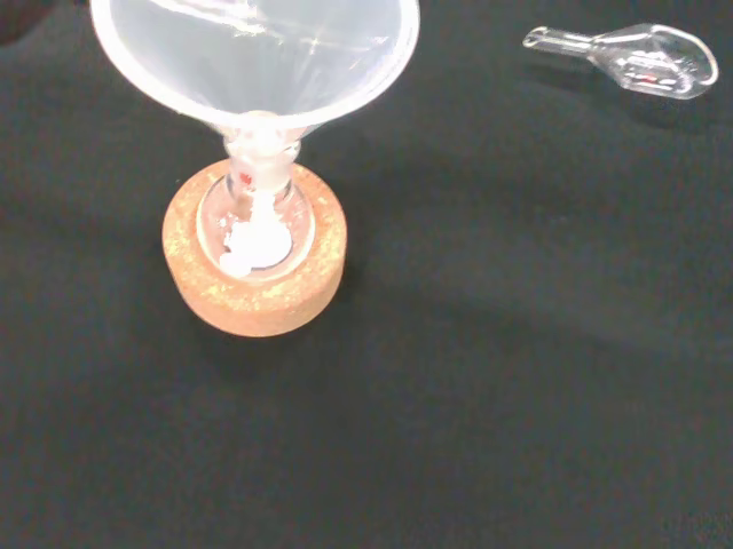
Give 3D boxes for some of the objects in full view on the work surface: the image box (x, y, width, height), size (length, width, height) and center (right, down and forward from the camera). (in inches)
clear pear-shaped glass flask: [523, 24, 196, 76]; [4.2, 1.2, 0.9]; [5.7, -4.8, 15.5] in

